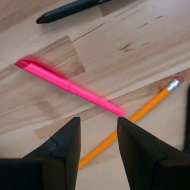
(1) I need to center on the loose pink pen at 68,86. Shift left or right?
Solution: Left.
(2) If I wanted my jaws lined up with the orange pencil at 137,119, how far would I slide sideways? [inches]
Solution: Right: 2 inches.
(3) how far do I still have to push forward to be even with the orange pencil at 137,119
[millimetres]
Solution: Around 94 millimetres.
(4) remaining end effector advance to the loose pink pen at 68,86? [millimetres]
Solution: Around 88 millimetres.
